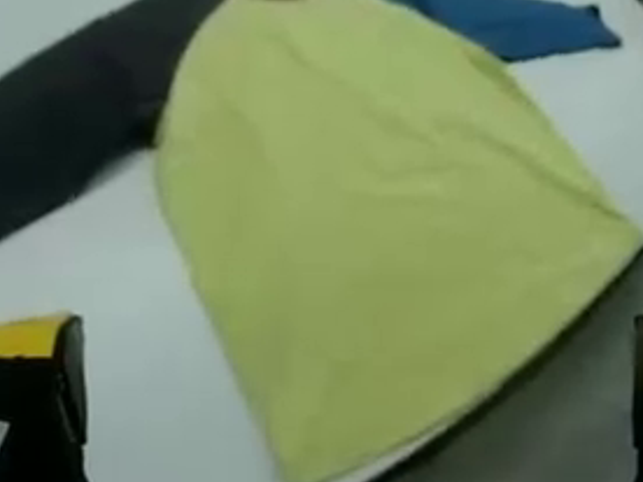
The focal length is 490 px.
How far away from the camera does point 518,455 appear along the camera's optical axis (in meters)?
0.30

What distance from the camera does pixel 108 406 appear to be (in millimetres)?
246

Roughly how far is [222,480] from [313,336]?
0.10 m

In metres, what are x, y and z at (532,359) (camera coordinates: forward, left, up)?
(0.330, -0.148, -0.093)

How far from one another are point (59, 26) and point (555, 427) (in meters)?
0.50

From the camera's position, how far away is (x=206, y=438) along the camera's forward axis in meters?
0.25

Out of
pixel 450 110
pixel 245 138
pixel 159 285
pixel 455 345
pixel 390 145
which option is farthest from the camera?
pixel 450 110

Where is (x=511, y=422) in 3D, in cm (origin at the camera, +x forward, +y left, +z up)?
(31.2, -12.6, -13.4)

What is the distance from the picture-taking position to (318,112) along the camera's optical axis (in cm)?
37.3

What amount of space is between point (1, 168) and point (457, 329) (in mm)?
323

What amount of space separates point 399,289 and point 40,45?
1.096 feet

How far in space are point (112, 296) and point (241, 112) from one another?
0.543 ft

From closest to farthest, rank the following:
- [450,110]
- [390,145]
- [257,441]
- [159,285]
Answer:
[257,441]
[159,285]
[390,145]
[450,110]

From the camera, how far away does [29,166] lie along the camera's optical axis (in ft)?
0.95

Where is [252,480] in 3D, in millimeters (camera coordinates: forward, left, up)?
(249, 39, -135)

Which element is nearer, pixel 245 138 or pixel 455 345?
pixel 455 345

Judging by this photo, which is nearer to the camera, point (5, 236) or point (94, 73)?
point (5, 236)

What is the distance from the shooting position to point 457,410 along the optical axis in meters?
0.29

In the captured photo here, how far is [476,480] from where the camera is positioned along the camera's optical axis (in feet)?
0.93

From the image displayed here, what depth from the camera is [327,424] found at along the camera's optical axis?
0.896ft

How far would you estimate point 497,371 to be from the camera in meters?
0.31

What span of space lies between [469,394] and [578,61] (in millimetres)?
445

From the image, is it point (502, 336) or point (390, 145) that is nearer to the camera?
point (502, 336)
